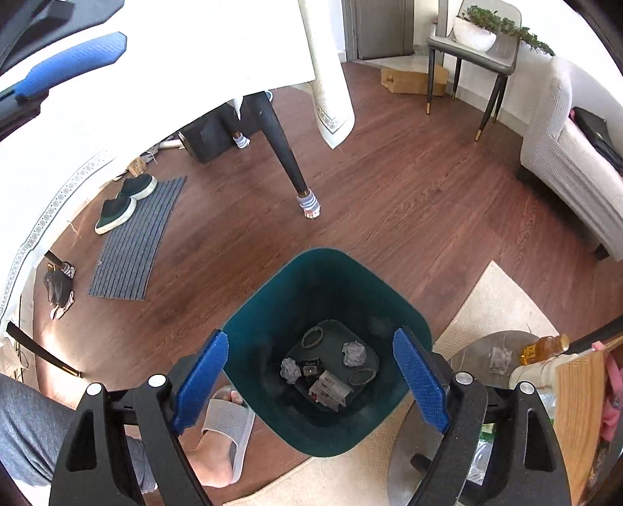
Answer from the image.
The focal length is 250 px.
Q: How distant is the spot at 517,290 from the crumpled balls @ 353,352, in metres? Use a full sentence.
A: The Euclidean distance from the crumpled balls @ 353,352 to the spot at 517,290 measures 0.528 meters.
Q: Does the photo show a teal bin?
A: yes
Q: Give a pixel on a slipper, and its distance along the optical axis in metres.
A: 227,428, 0.393 meters
